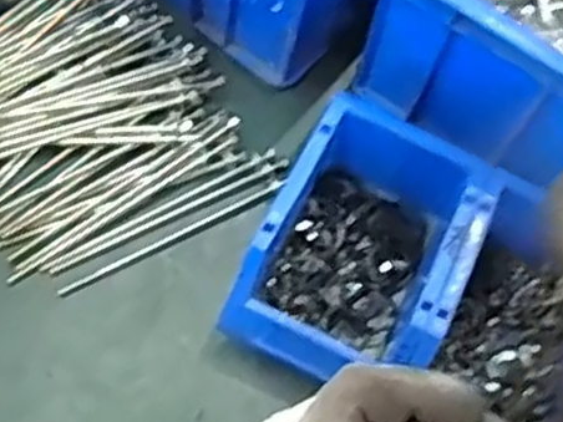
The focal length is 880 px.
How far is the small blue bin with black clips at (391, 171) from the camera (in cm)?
52.9
